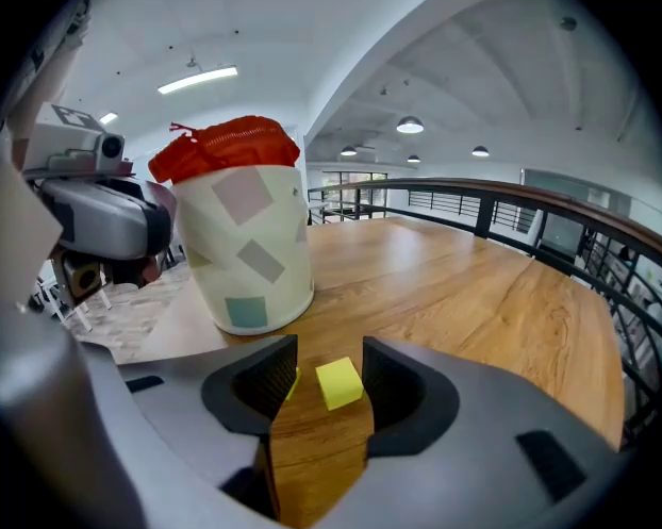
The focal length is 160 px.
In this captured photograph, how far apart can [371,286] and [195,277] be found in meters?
0.270

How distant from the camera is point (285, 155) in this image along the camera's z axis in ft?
0.466

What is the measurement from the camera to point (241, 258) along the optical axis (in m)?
0.149

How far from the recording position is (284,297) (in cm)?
19.4

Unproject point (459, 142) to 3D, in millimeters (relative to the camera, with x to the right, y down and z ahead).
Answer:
(4726, -4440, 4070)

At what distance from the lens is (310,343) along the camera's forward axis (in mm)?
182

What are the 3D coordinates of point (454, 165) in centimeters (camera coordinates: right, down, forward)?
(482.3, -379.6, 471.9)

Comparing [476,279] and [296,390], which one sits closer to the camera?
[296,390]

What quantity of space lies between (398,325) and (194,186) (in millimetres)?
274

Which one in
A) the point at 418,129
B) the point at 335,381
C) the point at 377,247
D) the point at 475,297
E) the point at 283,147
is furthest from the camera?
the point at 418,129

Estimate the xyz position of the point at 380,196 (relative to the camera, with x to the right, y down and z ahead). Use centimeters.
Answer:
(245.5, -335.8, 739.3)

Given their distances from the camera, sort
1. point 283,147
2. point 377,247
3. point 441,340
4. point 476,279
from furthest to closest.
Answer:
point 377,247, point 476,279, point 441,340, point 283,147

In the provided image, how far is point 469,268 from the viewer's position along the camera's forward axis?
0.314 metres

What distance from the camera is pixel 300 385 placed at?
13.4cm

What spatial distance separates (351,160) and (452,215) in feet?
15.870

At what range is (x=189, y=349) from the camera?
0.157 metres

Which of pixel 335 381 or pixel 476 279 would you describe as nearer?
pixel 335 381

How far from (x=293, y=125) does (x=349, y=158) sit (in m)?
3.695

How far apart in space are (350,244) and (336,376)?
0.417 m

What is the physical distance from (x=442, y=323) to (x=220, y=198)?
29.6cm

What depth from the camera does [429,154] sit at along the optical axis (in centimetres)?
543.0

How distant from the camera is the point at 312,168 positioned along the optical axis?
587.5 cm

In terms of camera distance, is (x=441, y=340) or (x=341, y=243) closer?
(x=441, y=340)
